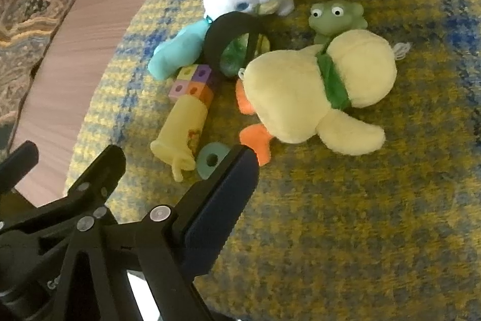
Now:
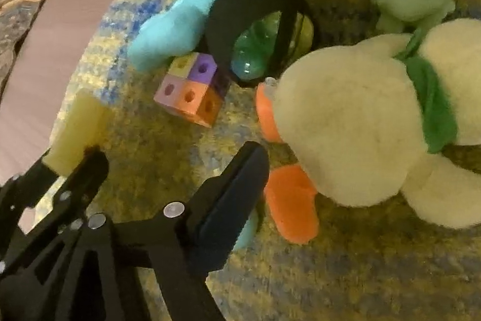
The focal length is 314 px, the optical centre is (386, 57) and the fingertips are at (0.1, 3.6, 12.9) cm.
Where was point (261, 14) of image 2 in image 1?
[237, 35]
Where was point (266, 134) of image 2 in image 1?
[242, 109]
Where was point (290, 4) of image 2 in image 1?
[255, 29]
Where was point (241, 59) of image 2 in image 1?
[226, 62]
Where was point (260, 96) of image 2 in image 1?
[237, 87]
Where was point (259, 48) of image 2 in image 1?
[237, 55]
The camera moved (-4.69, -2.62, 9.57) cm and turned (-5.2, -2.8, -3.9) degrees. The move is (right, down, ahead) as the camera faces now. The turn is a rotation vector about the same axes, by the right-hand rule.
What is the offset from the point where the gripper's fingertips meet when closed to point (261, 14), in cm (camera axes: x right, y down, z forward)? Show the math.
Same point in image 1: (237, 35)
Lens distortion: large, but it mostly cancels out here
Corrected for the turn = (237, 35) rotated by (5.2, 2.8, 3.9) degrees = (257, -3)
Disparity in y = -3 - 14 = -17 px
Pixels from centre = -3 - 57 = -60 px
Depth = (focal length * move down - pixels from centre * move ahead) / disparity = (314 * (-2.62) - (-60) * 9.57) / (-17) = (-822.68 - (-574.2)) / (-17) = -248.48 / (-17) = 14.6 cm
Right of the camera: about -6.2 cm
Down from the camera: about -2.1 cm
Offset = (right, down, depth) - fingertips = (-6.2, -2.1, 14.6) - (0.1, 3.6, 12.9) = (-6.3, -5.7, 1.7) cm
Between the fingers? no
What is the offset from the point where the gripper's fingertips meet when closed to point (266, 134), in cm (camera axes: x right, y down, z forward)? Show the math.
Same point in image 1: (242, 109)
Lens distortion: large, but it mostly cancels out here
Corrected for the turn = (242, 109) rotated by (5.2, 2.8, 3.9) degrees = (259, 70)
Disparity in y = 70 - 134 = -64 px
Pixels from centre = 70 - 57 = 13 px
Depth = (focal length * move down - pixels from centre * move ahead) / disparity = (314 * (-2.62) - 13 * 9.57) / (-64) = (-822.68 - 124.41) / (-64) = -947.09 / (-64) = 14.8 cm
Right of the camera: about -6.1 cm
Down from the camera: about 3.9 cm
Offset = (right, down, depth) - fingertips = (-6.1, 3.9, 14.8) - (0.1, 3.6, 12.9) = (-6.2, 0.3, 1.9) cm
Between the fingers? no
